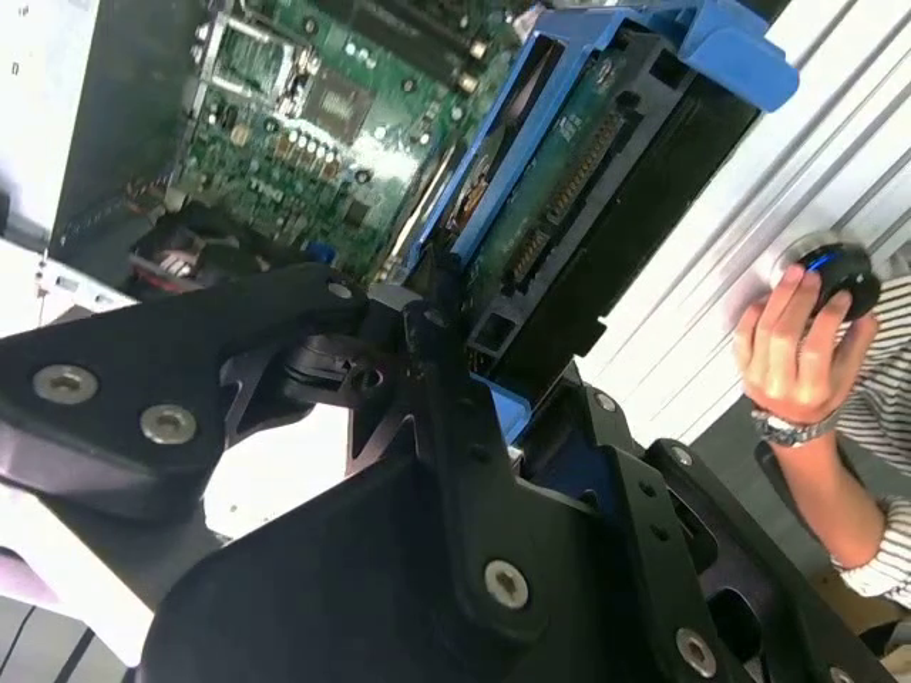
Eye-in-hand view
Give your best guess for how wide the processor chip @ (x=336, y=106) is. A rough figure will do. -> The processor chip @ (x=336, y=106): about 4 cm.
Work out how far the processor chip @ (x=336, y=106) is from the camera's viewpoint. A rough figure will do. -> About 40 cm from the camera.
